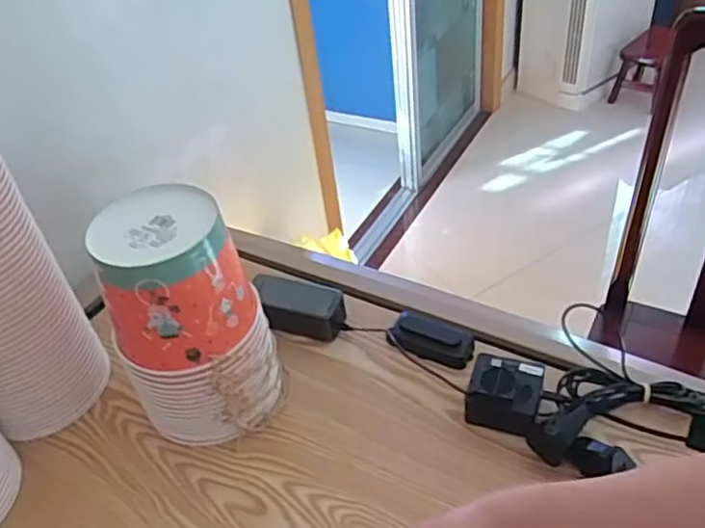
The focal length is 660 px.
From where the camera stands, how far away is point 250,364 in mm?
717

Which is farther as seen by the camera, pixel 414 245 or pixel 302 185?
pixel 414 245

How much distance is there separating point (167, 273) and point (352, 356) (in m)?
0.301

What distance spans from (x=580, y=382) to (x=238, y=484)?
39.5cm

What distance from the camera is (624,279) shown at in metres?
1.281

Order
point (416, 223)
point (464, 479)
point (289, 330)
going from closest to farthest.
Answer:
1. point (464, 479)
2. point (289, 330)
3. point (416, 223)

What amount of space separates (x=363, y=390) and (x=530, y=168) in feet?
5.969

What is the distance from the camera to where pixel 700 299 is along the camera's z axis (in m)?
1.257

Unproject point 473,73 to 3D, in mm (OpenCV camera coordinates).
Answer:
(483, -761, 2637)

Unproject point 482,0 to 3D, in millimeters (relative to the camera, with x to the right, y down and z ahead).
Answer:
(497, -1011, 2531)

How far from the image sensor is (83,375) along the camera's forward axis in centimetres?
79.3

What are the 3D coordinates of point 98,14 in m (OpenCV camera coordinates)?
(-0.574, -0.563, 1.492)

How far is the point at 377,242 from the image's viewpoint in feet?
7.477

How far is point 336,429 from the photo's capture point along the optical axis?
0.754 meters

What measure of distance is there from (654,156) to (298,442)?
0.841 metres

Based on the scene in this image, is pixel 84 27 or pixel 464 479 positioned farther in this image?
pixel 84 27

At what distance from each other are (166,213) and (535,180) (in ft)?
6.236

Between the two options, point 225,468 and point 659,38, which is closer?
point 225,468

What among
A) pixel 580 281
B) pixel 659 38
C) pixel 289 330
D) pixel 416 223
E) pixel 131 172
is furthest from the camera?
pixel 659 38

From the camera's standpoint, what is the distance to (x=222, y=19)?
1437 mm

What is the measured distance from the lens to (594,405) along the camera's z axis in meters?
0.731

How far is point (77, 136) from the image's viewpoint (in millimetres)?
1673

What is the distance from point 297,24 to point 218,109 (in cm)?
28.0
